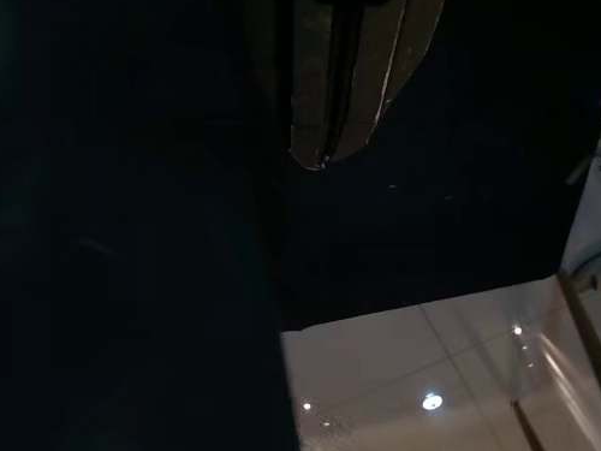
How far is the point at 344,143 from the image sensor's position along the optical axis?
9.0 cm

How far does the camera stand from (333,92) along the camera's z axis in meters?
0.082

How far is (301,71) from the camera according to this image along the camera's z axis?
0.261ft

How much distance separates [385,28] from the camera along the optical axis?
68 mm

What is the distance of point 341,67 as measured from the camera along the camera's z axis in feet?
0.251
